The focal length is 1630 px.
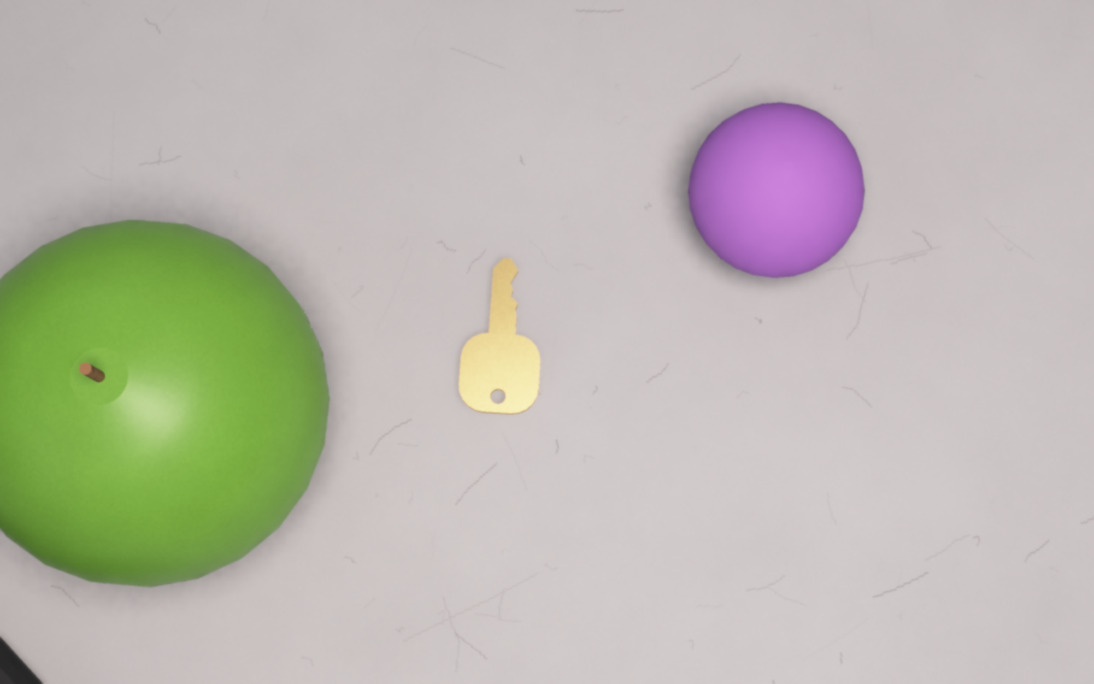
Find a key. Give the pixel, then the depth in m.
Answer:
(500,355), 0.410 m

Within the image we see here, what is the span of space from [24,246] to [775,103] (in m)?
0.194

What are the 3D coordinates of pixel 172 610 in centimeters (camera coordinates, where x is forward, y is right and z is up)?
(40.3, -9.3, -6.6)

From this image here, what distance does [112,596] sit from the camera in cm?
40.3

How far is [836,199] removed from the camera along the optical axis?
38.2cm

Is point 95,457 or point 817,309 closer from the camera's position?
point 95,457

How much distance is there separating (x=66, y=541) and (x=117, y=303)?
0.052m

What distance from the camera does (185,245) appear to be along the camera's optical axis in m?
0.355

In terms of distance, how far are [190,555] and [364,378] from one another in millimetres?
78

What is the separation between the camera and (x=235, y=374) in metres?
0.342

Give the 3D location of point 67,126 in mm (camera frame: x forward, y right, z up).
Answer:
(425, -125, 56)

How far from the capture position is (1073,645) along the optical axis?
401 millimetres

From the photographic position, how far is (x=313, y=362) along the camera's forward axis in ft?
1.199

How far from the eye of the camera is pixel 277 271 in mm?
418

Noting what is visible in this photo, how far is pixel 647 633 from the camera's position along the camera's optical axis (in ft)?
1.318

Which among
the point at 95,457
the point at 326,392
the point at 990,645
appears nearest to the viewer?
the point at 95,457

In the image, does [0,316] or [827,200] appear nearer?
[0,316]

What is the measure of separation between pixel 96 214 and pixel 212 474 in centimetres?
11.0
